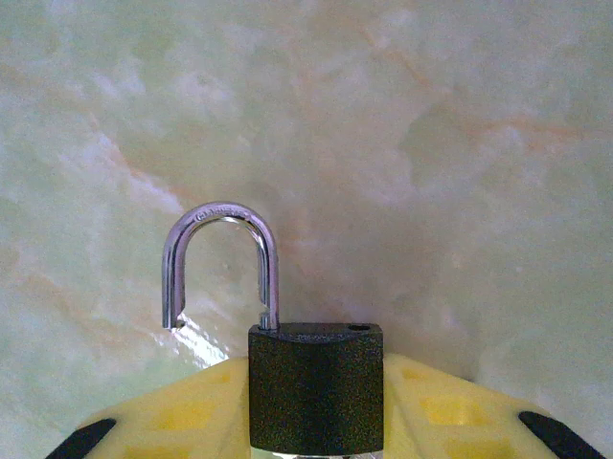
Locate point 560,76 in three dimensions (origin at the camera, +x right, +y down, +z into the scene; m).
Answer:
(0.061, -0.037, 0.089)

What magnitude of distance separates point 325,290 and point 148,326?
5.1 centimetres

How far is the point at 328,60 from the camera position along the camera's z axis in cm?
9.6

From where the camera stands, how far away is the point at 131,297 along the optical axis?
106 mm

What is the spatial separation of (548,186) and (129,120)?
0.366ft

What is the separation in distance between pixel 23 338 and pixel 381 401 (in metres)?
0.106

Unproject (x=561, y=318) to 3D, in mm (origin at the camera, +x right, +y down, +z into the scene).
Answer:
(62, 22, 90)

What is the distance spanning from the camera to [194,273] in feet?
0.337

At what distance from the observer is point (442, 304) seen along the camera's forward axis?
0.094m

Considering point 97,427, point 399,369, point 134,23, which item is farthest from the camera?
point 134,23

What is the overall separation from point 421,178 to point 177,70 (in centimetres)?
7.2

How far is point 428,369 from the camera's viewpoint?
0.083 metres

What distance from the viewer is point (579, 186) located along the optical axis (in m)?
0.089

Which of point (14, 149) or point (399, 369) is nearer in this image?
point (399, 369)

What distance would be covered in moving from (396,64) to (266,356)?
7.8cm

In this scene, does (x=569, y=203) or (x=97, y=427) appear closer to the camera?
(x=97, y=427)

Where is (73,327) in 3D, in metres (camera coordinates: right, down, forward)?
(-0.069, 0.029, 0.108)

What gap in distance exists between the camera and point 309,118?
9.7 cm

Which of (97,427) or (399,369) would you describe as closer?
(97,427)

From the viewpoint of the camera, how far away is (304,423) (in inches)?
3.18

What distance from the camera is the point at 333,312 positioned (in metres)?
0.098

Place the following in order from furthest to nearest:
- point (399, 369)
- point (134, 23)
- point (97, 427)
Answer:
point (134, 23)
point (399, 369)
point (97, 427)

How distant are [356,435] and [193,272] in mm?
58
